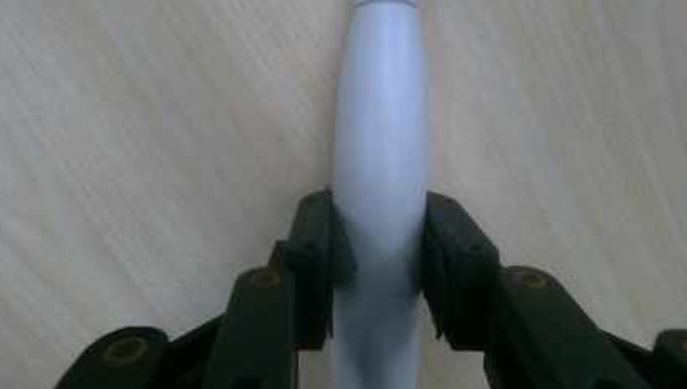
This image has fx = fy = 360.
The handle at (381, 136) and the spot at pixel (242, 261) sit about 6.2 centimeters from each other.
Seen from the camera, the handle at (381, 136) lies at a depth of 8.2 centimeters.
In the real scene, the spot at pixel (486, 54) and the spot at pixel (676, 181) are separated by 7.9 centimeters, point to point.
From the lens, the spot at pixel (486, 54) is about 10.8 centimeters away.
The spot at pixel (255, 72) is at a depth of 10.4 centimeters.
Looking through the camera, the spot at pixel (242, 261) is about 11.4 centimeters away.
The range from the camera to the spot at pixel (676, 181) is 12.0 centimeters.
The distance from the spot at pixel (589, 65) to the spot at pixel (396, 308) is 9.5 centimeters.
